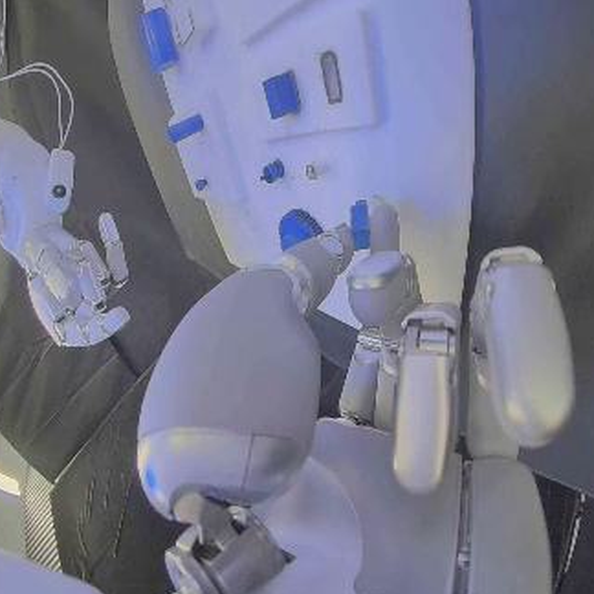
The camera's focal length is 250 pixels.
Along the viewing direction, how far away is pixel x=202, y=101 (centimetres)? 22.5 centimetres
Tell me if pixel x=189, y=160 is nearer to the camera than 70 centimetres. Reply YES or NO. YES
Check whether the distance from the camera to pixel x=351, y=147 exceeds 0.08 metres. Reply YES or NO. YES
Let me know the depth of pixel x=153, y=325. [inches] 46.0 inches
